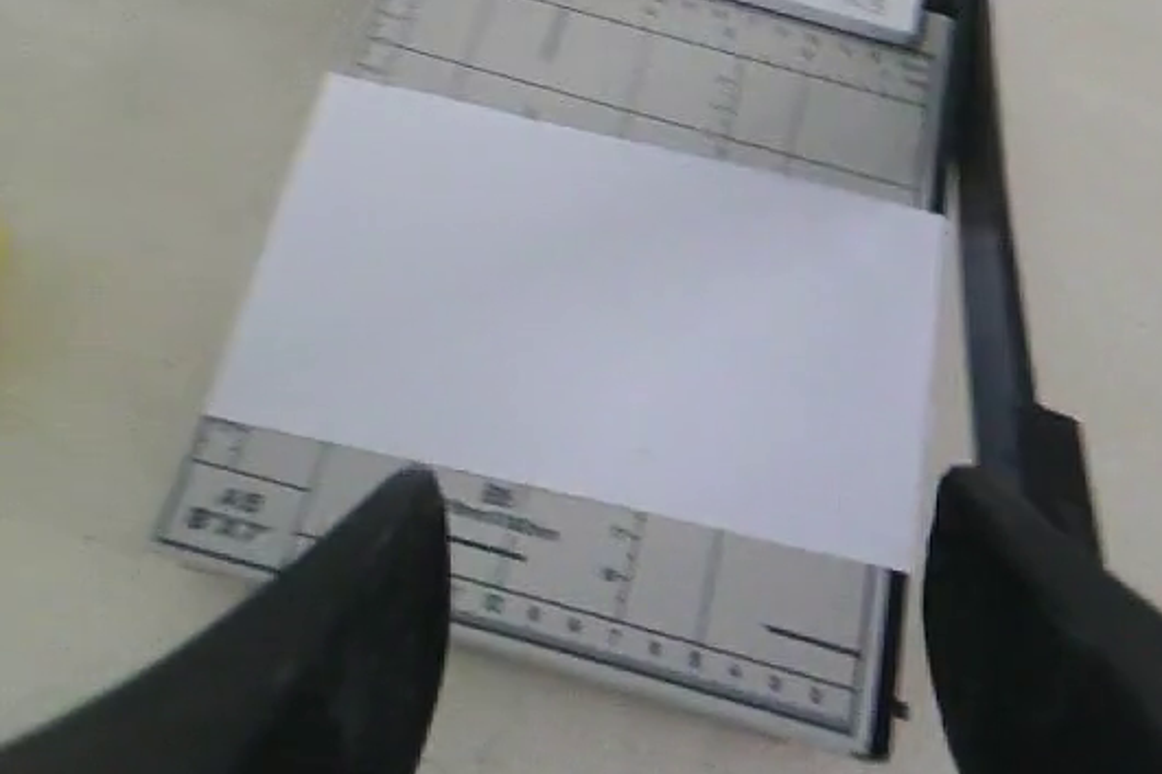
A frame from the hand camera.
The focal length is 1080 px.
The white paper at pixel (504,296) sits 29.5 centimeters from the camera.
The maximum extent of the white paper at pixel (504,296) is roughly 18.6 centimeters.
